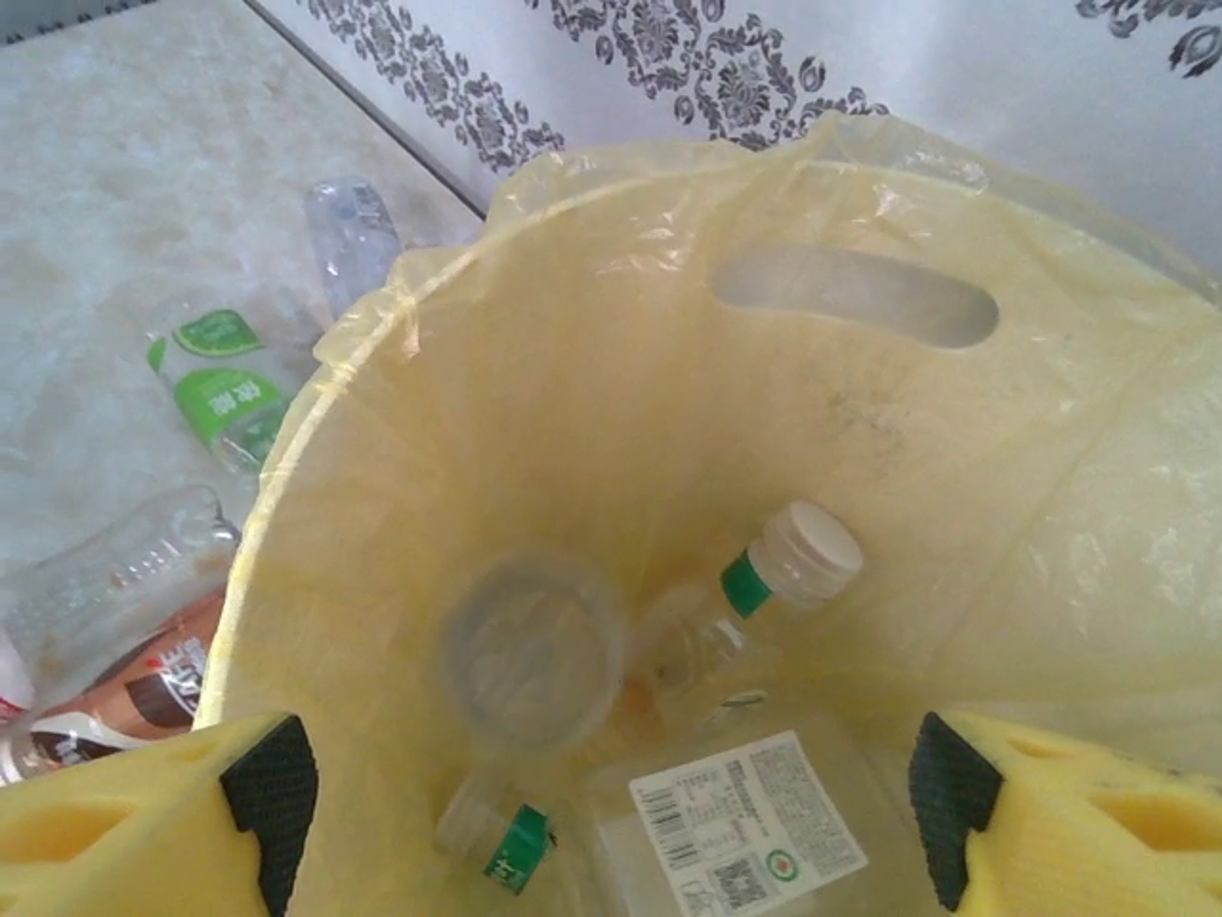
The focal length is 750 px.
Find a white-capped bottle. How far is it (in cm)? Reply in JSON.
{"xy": [783, 574], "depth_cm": 31.0}
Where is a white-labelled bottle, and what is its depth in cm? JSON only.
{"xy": [745, 831], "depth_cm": 28.7}
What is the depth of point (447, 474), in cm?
17.8
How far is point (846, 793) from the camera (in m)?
0.32
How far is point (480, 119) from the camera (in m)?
0.52
